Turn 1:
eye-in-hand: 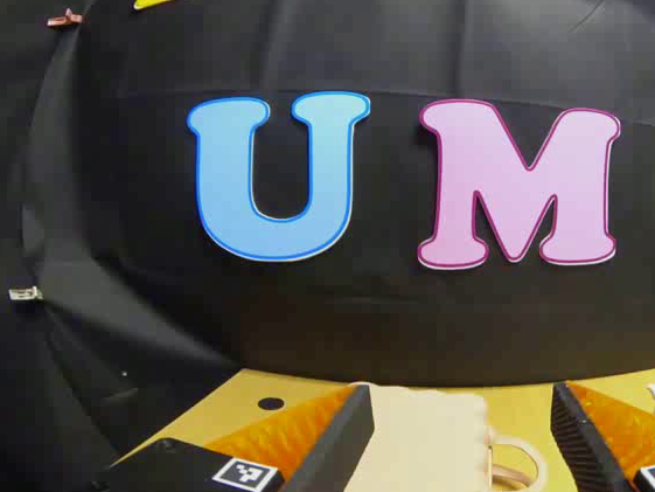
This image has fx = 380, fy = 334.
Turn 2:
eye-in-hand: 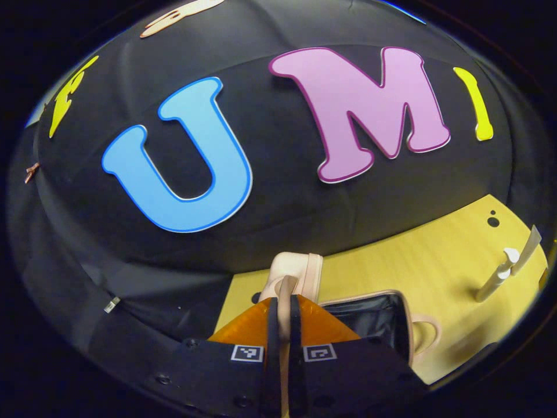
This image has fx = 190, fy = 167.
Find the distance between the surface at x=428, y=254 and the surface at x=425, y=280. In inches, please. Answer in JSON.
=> {"value_in": 4}
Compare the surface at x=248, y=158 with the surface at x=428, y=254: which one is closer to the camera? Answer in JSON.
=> {"value": "surface at x=248, y=158"}
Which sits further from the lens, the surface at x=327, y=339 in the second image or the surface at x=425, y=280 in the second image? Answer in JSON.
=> {"value": "surface at x=425, y=280 in the second image"}
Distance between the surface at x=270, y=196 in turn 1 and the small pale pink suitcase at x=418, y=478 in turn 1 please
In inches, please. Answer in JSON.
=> {"value_in": 21}
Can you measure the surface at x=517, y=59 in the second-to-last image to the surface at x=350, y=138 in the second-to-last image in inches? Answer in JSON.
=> {"value_in": 14}
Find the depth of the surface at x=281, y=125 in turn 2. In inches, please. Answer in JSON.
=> {"value_in": 12}
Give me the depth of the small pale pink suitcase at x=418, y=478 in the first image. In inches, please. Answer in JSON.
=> {"value_in": 12}
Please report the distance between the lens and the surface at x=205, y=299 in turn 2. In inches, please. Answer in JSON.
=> {"value_in": 25}
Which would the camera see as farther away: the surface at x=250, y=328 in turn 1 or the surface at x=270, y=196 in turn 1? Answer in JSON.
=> {"value": "surface at x=250, y=328 in turn 1"}
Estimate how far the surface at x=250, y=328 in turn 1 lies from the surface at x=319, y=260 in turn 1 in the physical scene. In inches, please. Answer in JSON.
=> {"value_in": 10}
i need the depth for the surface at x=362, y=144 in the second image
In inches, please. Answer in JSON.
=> {"value_in": 13}
